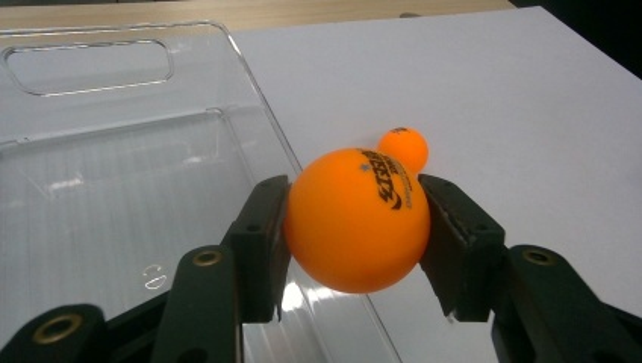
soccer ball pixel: Not in the image
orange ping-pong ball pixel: x=356, y=220
